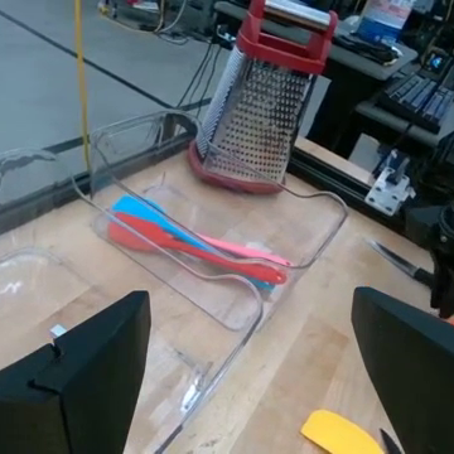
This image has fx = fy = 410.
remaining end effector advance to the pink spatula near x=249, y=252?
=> About 361 mm along the axis.
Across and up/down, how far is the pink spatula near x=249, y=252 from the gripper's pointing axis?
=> You'd move 34 mm right and 139 mm down.
